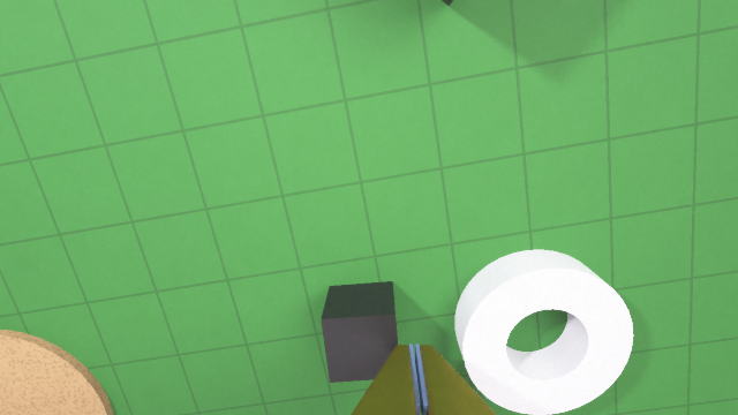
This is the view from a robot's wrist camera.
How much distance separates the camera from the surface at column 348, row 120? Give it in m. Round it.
0.16
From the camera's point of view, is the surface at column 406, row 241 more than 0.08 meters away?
Yes.
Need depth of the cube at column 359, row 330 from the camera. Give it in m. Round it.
0.15
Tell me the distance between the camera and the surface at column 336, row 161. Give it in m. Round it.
0.16
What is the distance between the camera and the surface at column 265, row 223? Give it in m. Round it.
0.17
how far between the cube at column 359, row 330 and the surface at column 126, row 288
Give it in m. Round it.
0.11
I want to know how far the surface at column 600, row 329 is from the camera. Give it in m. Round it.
0.16
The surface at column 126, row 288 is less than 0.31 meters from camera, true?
Yes.
